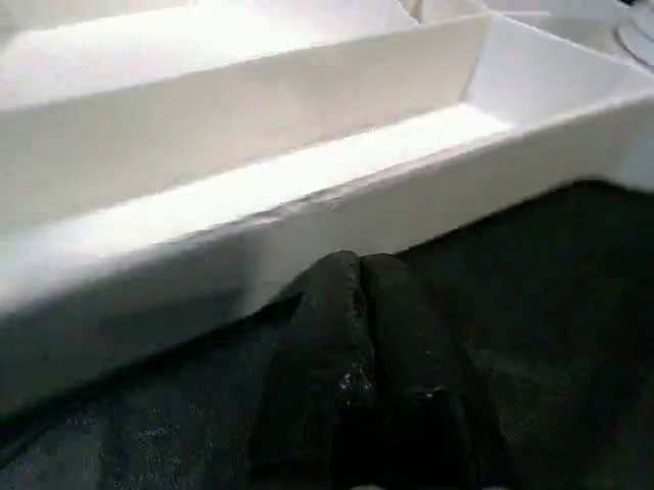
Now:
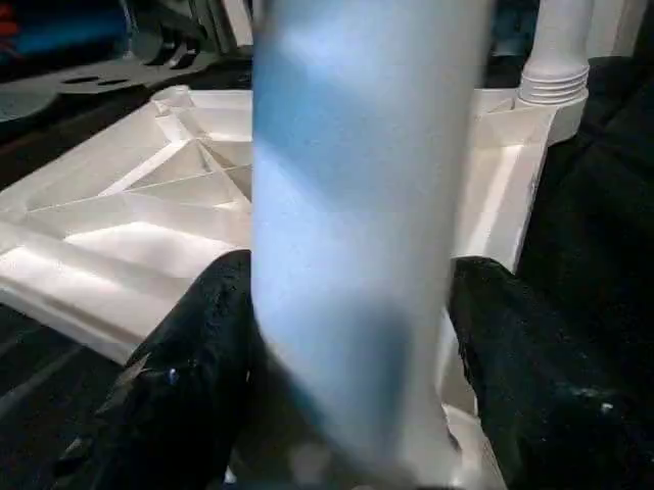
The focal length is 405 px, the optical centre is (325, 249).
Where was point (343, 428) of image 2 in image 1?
out of view
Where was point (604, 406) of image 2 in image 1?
on the gripper
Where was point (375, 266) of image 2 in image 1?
out of view
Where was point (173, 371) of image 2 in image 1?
on the gripper
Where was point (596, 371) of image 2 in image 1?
on the gripper
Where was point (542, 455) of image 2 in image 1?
on the gripper
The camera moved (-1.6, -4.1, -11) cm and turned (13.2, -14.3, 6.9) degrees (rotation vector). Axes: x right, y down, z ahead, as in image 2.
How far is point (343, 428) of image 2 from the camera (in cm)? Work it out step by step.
Match in image 1: out of view, so can't triangulate
Depth by eye: about 8.2 cm
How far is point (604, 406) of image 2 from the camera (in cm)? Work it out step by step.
Match in image 1: it moves with the camera, so can't triangulate
Depth by eye: about 5.8 cm
